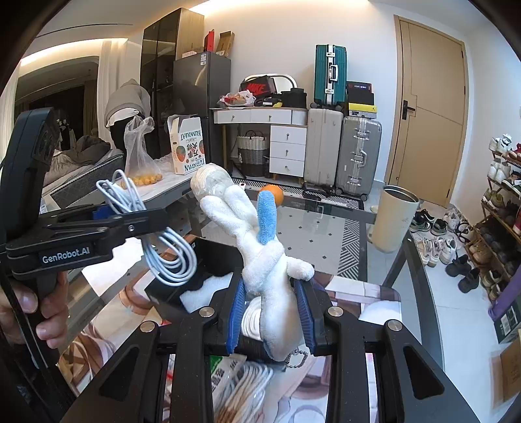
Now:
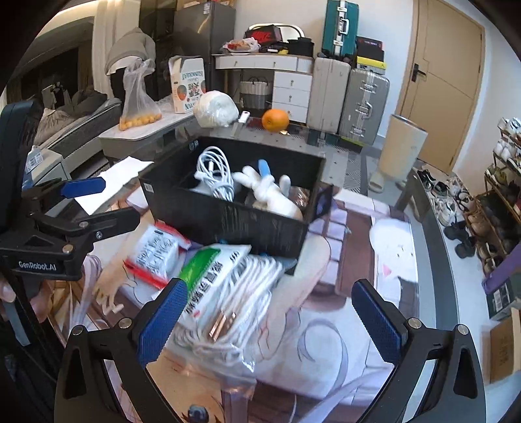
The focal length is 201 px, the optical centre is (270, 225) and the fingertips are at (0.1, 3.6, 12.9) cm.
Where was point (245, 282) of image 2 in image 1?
[243, 385]
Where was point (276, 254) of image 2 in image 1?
[269, 360]
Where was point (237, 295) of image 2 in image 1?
[237, 396]
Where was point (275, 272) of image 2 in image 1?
[268, 376]
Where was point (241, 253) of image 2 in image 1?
[239, 362]
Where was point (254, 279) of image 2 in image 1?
[250, 383]
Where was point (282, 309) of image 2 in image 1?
[275, 400]
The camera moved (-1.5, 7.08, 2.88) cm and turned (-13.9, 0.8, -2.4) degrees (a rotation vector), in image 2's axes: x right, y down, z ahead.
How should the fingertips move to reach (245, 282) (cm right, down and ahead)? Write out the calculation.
Same point in image 1: (243, 385)
Lens distortion: too large to triangulate
Estimated depth ≈ 14.9 cm
Right of the camera ≈ -1.9 cm
Down from the camera ≈ 4.4 cm
From the fingertips = (right, down, depth) − fingertips = (-1.9, 4.4, 14.9) − (0.1, 3.6, 12.9) = (-2.0, 0.8, 2.0) cm
Between the fingers? no
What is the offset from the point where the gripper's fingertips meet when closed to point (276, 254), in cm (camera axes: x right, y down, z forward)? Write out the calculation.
Same point in image 1: (269, 360)
Lens distortion: too large to triangulate
Estimated depth ≈ 17.6 cm
Right of the camera = (x − centre x) × depth ÷ focal length = (276 − 270) × 17.6 ÷ 201 = 0.5 cm
Down from the camera = (y − centre y) × depth ÷ focal length = (254 − 225) × 17.6 ÷ 201 = 2.5 cm
From the fingertips = (right, down, depth) − fingertips = (0.5, 2.5, 17.6) − (0.1, 3.6, 12.9) = (0.4, -1.1, 4.7) cm
Between the fingers? no
